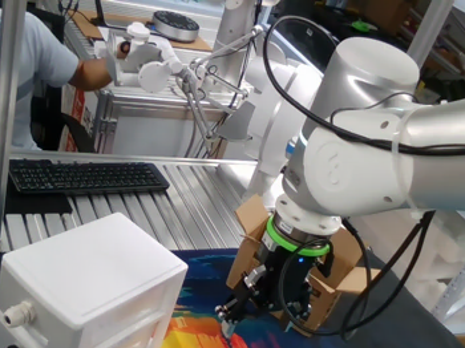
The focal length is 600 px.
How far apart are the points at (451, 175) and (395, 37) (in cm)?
21.8
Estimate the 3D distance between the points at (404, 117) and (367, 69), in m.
0.144
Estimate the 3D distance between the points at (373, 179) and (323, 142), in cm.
6.3
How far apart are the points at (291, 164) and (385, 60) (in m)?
0.173
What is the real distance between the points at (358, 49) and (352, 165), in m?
0.174
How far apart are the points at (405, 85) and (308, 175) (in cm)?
14.7
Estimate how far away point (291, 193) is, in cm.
75.0
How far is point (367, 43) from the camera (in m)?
0.632
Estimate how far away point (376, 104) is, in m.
0.610
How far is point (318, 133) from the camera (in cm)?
56.5
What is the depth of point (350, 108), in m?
0.649
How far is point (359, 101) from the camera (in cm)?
63.5
